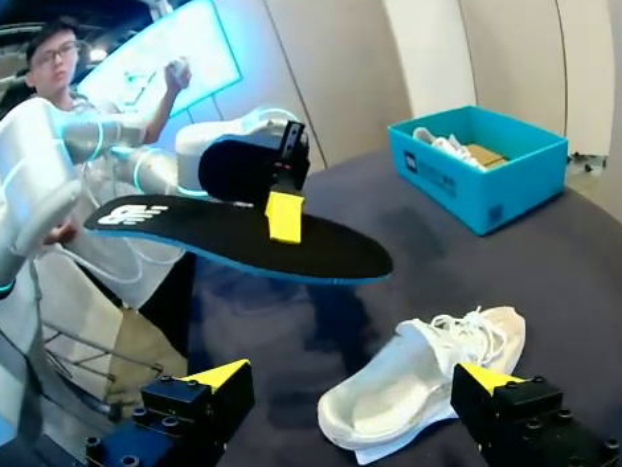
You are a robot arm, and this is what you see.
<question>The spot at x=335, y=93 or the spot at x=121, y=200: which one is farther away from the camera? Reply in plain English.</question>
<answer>The spot at x=335, y=93 is deeper.</answer>
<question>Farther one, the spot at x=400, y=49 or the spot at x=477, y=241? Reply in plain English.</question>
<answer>The spot at x=400, y=49 sits farther back.</answer>
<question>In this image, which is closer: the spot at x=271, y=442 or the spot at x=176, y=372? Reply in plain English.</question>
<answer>The spot at x=271, y=442 is closer to the camera.</answer>
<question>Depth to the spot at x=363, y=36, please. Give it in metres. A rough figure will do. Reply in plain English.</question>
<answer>Its depth is about 1.4 meters.</answer>
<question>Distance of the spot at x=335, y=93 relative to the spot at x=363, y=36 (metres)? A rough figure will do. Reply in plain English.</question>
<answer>It comes to 0.4 meters.</answer>
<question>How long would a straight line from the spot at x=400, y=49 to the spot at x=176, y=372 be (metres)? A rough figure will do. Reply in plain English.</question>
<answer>I'd say 2.4 meters.</answer>
